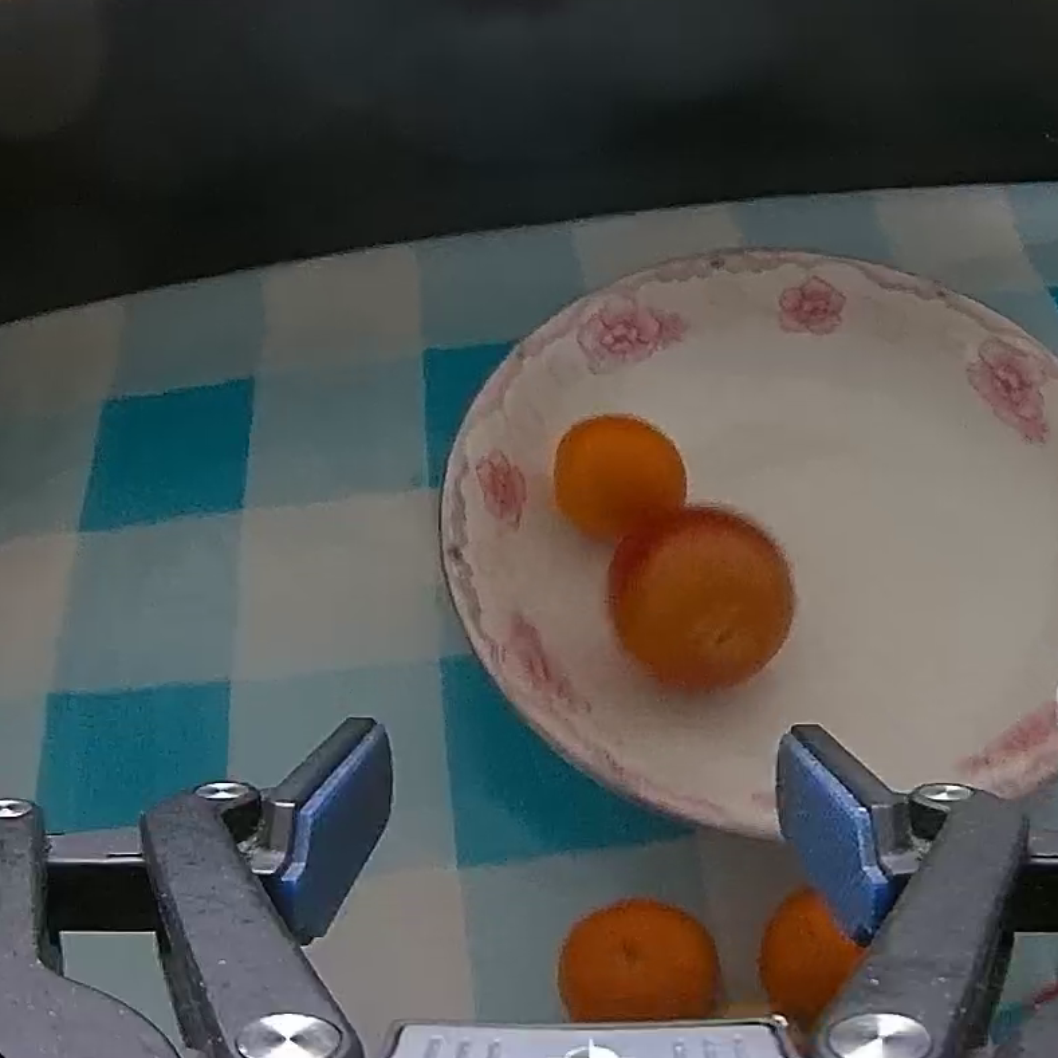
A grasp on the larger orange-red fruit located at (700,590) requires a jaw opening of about 41 mm.
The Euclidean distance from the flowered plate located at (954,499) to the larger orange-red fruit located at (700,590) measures 97 mm.
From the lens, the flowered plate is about 271 mm away.
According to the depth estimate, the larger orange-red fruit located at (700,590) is 218 mm from the camera.
